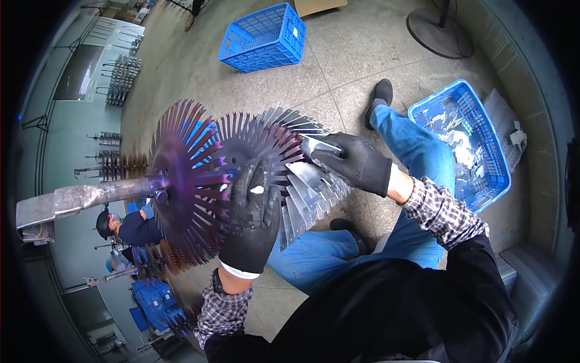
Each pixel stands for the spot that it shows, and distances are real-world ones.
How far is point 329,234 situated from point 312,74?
0.829 meters

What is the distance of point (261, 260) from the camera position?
0.258 metres

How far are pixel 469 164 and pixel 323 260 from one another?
2.447 ft

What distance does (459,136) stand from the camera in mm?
530

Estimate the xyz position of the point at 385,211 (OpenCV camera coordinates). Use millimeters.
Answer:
(422, 134, 833)

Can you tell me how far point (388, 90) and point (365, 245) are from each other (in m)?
0.713

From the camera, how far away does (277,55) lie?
0.819m

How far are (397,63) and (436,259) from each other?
87.2 centimetres

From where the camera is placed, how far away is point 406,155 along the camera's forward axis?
493 mm

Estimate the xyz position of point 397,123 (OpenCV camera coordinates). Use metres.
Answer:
(0.346, -0.216, 0.561)

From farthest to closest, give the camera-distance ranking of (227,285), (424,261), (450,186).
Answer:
1. (424,261)
2. (450,186)
3. (227,285)

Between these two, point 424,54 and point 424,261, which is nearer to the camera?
point 424,261

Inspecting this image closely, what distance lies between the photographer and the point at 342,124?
87.8 cm

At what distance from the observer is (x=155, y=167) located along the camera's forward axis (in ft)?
0.691

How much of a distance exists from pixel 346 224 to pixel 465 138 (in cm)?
72.2

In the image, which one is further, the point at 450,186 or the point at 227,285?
the point at 450,186

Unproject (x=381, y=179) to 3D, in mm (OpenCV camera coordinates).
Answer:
(128, -8, 265)

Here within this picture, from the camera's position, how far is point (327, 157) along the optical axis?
0.303 metres

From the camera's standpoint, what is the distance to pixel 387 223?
0.825m

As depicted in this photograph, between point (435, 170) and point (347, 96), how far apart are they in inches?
24.92

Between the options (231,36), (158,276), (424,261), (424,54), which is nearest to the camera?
(424,261)

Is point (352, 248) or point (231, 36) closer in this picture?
point (352, 248)

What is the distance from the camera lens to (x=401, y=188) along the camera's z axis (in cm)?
26.8
